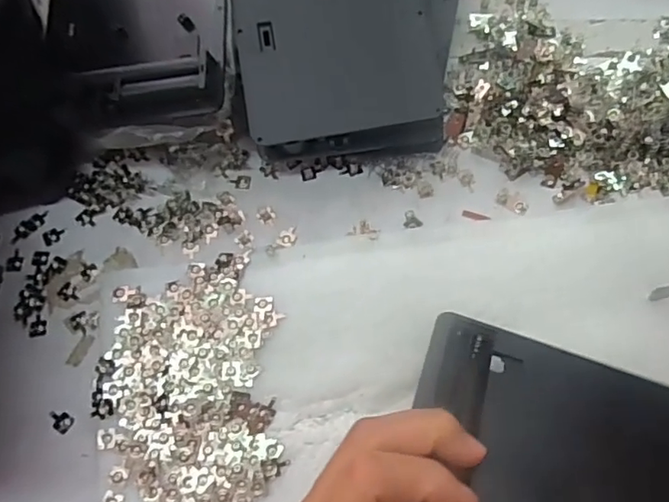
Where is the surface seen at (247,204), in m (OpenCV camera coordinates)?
(-0.052, -0.029, 0.366)

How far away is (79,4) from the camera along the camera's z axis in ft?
1.229

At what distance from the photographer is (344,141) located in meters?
0.339

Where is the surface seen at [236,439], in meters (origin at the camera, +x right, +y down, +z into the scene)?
(-0.050, 0.099, 0.312)

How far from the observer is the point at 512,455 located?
0.769 feet

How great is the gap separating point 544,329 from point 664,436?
0.270 ft

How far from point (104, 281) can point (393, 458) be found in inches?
8.83

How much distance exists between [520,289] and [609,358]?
0.062 metres

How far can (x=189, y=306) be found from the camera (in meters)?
0.340

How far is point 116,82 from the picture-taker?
33.4 cm

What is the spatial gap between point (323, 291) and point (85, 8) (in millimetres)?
228

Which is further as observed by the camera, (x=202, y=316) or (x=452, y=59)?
(x=452, y=59)

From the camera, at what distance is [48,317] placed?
1.183ft

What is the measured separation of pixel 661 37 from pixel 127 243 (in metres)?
0.373

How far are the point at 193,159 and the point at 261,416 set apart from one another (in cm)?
16.5

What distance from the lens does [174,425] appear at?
0.318 m

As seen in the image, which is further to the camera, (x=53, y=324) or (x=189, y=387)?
(x=53, y=324)

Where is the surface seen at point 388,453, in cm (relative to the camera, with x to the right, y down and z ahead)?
(2.0, 7.4, 20.9)

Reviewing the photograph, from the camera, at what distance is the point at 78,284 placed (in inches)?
14.36

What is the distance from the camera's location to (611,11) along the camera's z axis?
1.227ft

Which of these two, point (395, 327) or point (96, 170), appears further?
point (96, 170)
